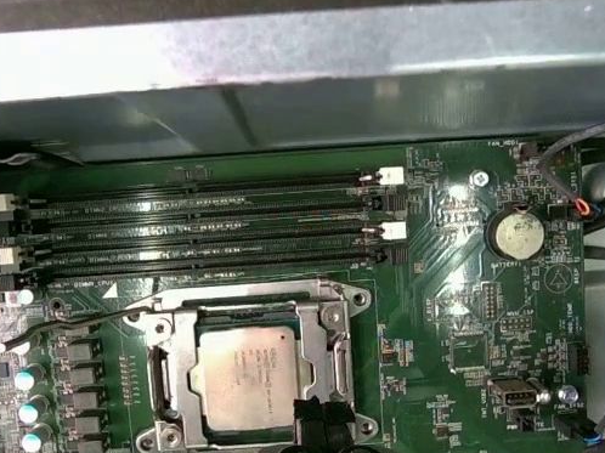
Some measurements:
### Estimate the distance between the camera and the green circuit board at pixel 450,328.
It's 20.3 cm away.

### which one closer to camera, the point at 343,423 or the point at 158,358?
The point at 343,423 is closer to the camera.

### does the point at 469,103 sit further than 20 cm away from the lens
no

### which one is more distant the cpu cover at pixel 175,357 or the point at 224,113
It would be the cpu cover at pixel 175,357.

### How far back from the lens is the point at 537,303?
Around 20.4 cm.

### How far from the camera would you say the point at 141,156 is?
Roughly 19.2 cm from the viewpoint.

